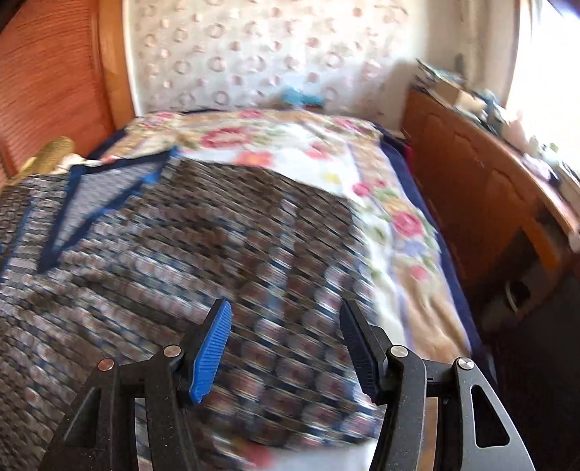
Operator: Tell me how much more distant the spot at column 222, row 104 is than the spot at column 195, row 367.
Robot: 1.75m
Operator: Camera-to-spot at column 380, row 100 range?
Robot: 1.67m
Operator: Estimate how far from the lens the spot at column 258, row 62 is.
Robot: 1.56m
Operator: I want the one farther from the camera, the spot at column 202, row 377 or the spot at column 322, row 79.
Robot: The spot at column 322, row 79
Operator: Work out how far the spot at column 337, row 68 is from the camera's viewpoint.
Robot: 1.55m
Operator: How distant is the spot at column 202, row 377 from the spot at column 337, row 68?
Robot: 2.05m
